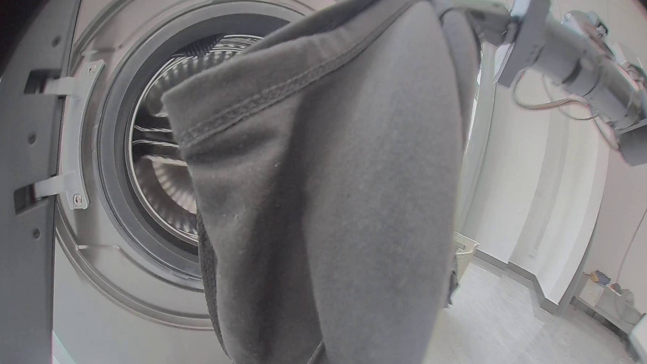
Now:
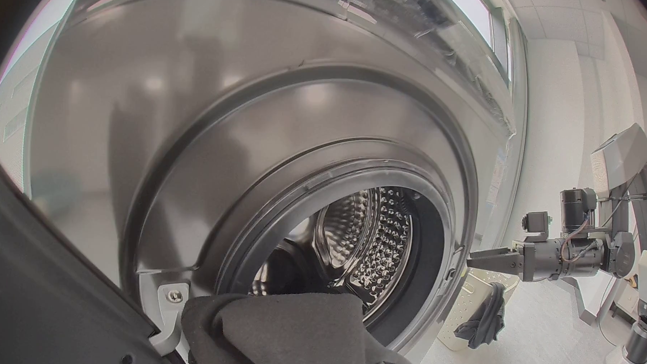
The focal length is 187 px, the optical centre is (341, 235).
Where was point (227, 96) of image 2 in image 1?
out of view
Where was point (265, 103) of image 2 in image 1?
out of view
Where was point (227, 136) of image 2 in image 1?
out of view
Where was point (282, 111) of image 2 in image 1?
out of view
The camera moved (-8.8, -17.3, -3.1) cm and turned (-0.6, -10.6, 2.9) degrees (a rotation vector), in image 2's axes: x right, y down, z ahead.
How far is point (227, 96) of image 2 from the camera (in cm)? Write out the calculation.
In image 1: out of view, so can't triangulate
Depth by eye ≈ 7.4 cm
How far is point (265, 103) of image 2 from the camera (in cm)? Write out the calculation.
In image 1: out of view, so can't triangulate
Depth by eye ≈ 8.7 cm
